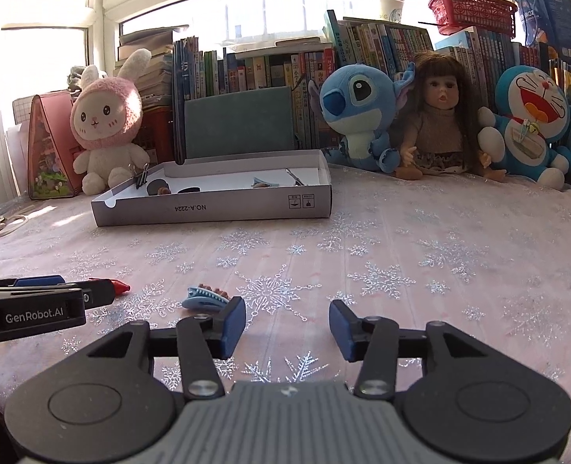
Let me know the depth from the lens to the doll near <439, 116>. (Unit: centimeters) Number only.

43.2

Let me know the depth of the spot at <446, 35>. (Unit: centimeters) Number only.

51.9

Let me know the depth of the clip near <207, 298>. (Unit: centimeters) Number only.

18.5

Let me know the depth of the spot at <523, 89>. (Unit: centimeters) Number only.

35.9

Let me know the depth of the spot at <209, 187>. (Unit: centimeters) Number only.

45.1

